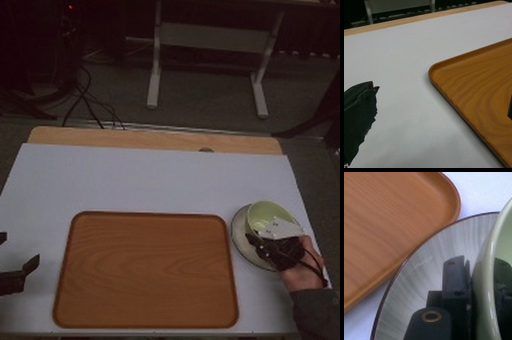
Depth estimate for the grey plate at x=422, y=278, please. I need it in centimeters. 13.9 cm
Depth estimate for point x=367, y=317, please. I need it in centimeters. 14.3 cm
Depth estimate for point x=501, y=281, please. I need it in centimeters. 8.3 cm
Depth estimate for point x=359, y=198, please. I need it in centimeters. 18.1 cm
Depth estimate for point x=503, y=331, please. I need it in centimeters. 7.5 cm
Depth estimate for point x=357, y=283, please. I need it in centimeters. 14.9 cm
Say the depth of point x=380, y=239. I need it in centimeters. 16.7 cm
